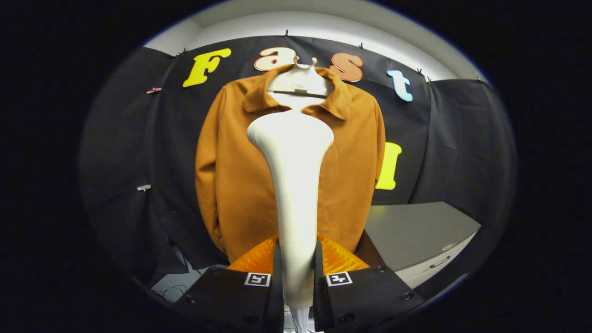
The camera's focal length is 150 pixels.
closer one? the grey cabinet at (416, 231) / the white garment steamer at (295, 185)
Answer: white garment steamer
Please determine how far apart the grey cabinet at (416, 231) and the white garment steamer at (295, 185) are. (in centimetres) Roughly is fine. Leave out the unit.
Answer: 40
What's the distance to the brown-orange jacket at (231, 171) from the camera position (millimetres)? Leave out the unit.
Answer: 288
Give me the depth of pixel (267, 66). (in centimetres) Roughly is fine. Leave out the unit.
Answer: 64
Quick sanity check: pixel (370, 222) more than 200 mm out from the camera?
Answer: Yep
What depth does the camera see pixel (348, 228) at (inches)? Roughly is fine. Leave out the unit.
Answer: 12
